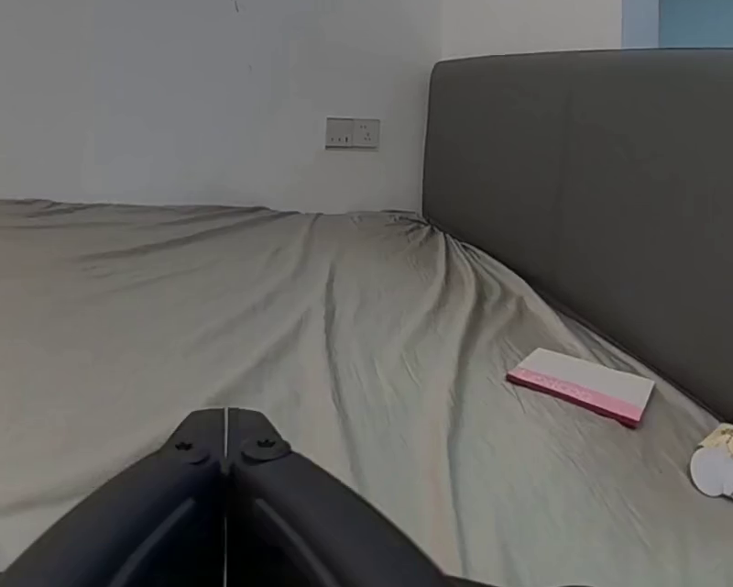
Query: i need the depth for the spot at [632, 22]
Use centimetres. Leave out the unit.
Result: 86
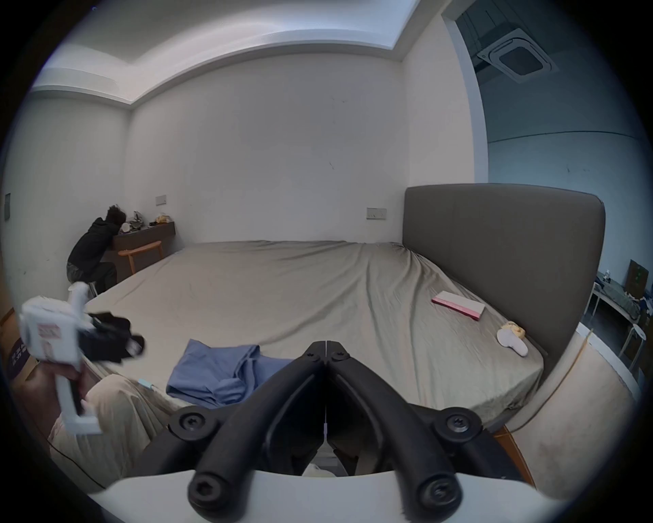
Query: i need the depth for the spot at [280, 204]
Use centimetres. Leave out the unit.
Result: 156
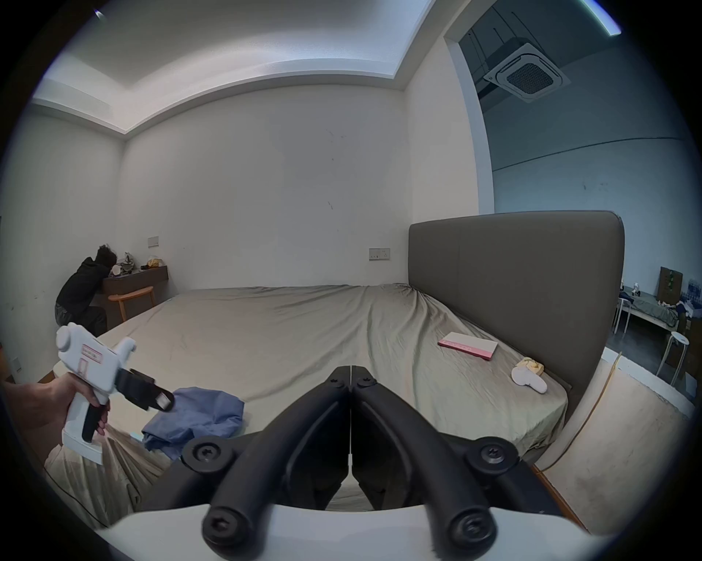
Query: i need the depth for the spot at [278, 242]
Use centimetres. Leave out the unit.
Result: 157
